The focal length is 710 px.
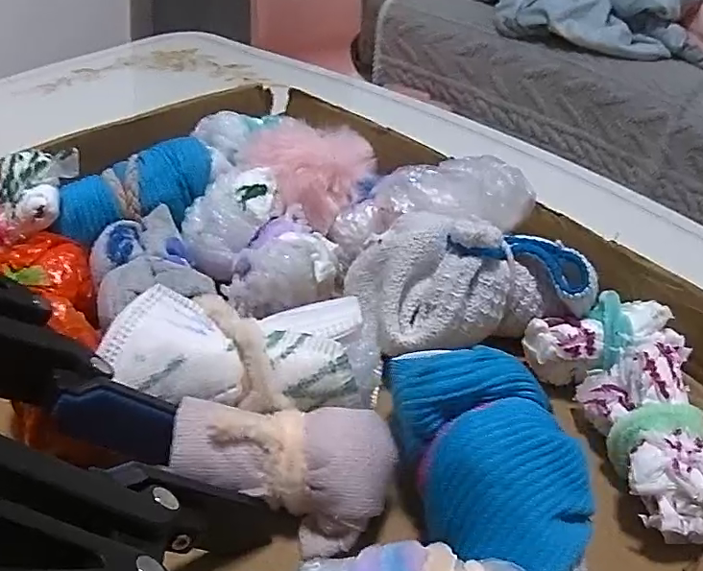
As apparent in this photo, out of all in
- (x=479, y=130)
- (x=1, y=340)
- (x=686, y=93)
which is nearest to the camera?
(x=1, y=340)

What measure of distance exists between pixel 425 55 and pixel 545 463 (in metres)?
1.17

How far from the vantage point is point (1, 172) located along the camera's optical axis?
0.911 ft

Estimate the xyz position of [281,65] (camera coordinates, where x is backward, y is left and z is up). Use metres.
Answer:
(-0.593, 0.060, 0.190)

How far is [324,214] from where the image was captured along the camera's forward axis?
284 mm

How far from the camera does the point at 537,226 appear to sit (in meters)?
0.28

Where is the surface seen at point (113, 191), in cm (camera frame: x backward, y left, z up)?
(-29.7, 10.2, 4.3)

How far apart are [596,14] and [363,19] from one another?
0.43 m

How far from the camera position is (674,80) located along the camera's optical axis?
3.418ft

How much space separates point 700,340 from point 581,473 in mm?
113

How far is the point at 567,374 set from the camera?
24.5cm

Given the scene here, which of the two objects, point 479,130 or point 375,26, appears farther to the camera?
point 375,26

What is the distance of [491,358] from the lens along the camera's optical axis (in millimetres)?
200

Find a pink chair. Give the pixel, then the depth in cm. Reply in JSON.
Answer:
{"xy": [307, 4], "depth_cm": 118.8}

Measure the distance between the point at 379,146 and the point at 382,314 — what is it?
12.9 centimetres

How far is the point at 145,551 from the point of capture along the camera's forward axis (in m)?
0.13

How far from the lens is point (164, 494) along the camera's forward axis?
15.6 centimetres

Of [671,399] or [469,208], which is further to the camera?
[469,208]
